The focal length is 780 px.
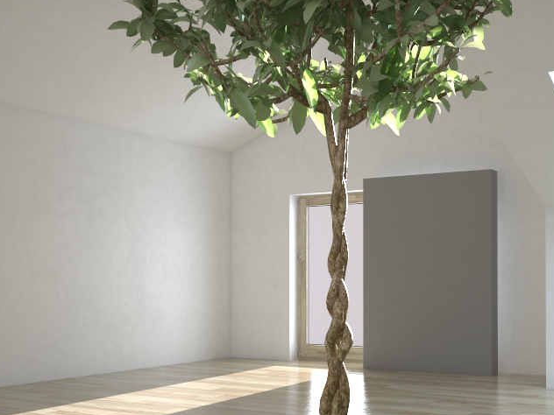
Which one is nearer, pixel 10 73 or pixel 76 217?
pixel 10 73

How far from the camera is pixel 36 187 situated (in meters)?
8.36

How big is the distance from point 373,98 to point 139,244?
27.0 ft

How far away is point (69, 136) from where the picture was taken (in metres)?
8.73

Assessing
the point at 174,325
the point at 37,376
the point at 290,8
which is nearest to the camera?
the point at 290,8

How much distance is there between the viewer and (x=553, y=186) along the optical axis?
6767mm

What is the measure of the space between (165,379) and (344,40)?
7.19 metres

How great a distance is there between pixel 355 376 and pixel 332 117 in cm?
692

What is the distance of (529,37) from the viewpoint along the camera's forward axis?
505cm

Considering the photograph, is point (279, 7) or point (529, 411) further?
point (529, 411)

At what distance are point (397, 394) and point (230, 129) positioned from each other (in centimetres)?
456

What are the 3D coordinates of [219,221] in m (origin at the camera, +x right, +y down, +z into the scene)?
(-0.75, 0.20, 10.59)

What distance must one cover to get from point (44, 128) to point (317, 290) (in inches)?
150

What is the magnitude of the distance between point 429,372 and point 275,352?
2422 mm

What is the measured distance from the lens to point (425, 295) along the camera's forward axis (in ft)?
28.2

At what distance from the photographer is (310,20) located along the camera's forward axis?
135cm

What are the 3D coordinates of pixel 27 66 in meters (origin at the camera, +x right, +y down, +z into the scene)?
(-2.26, -1.28, 7.67)

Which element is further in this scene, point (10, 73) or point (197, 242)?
point (197, 242)

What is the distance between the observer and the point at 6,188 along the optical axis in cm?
808

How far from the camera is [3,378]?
310 inches

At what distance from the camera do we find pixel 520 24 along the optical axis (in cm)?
497

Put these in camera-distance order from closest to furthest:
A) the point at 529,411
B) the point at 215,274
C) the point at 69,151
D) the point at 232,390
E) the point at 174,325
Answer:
the point at 529,411, the point at 232,390, the point at 69,151, the point at 174,325, the point at 215,274

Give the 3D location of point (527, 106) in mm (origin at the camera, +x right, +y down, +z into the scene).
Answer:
(1882, -771, 5761)
